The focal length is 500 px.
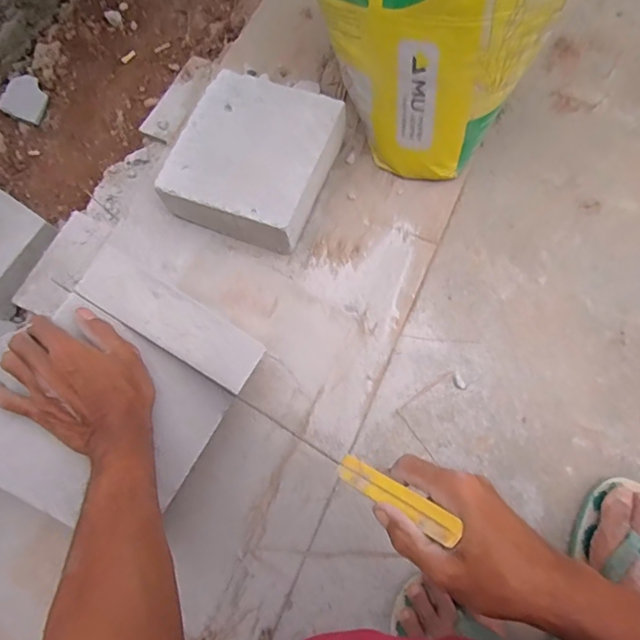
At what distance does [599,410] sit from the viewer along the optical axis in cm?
56.6

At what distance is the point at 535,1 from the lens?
479mm

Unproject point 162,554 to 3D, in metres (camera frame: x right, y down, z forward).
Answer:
(-0.111, 0.165, 0.351)

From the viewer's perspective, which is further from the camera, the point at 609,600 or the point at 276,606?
the point at 276,606

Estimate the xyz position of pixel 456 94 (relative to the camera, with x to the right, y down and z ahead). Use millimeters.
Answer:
(151, -249, 549)

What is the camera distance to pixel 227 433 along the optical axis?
55.9 centimetres

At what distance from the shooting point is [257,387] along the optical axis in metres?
0.576

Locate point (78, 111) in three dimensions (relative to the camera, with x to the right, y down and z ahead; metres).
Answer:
(-0.448, -0.386, 0.923)

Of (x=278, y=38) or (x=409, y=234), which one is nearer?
(x=409, y=234)

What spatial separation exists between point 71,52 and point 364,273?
760 mm

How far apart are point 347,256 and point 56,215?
0.585 metres

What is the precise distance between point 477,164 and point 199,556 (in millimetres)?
581

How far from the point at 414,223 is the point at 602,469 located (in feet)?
1.169

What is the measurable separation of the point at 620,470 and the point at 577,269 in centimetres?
23.9

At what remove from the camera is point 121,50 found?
94.1 cm

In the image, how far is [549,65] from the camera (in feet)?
2.317

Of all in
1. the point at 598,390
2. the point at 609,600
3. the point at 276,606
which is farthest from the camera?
the point at 598,390

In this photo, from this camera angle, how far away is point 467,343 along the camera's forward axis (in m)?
0.597

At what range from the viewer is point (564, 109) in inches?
26.86

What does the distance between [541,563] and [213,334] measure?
348 millimetres

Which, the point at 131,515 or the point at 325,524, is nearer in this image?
the point at 131,515

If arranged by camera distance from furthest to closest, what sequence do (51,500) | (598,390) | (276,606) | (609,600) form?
(598,390), (276,606), (51,500), (609,600)

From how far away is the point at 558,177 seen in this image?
25.70 inches
